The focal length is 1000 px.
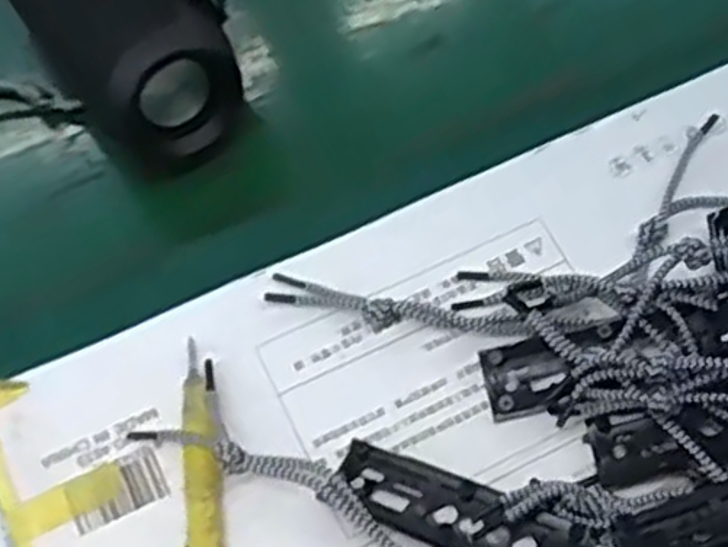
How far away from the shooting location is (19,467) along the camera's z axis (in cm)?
40.4

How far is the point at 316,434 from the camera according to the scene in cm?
39.6

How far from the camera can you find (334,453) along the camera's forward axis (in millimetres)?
387

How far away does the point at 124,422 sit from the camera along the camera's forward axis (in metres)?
0.407

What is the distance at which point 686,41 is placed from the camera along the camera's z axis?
606mm

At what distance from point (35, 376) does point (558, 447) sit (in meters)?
0.208

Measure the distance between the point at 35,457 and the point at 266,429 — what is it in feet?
0.289

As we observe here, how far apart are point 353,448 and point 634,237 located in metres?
0.148

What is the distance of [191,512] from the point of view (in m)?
0.380

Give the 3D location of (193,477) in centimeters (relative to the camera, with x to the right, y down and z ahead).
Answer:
(-6.2, 7.8, 38.7)

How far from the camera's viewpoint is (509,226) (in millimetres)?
431

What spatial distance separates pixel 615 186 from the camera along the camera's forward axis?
17.16 inches

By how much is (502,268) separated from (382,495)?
0.110m

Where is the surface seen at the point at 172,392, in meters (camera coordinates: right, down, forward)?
(-0.074, 0.048, 0.411)

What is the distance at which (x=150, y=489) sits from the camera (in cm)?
39.0

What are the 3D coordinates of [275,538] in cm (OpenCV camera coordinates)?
(-3.2, 9.9, 37.3)
